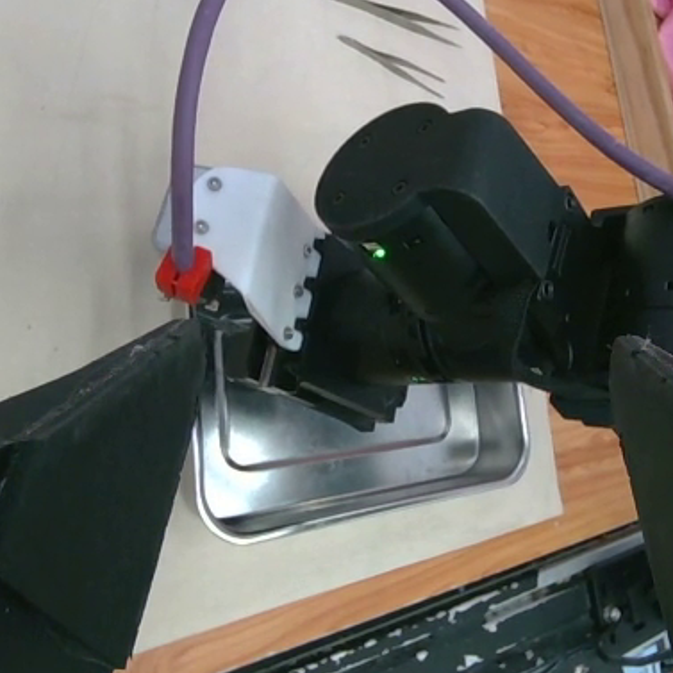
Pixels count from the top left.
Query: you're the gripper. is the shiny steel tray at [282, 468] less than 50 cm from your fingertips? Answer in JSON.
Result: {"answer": true}
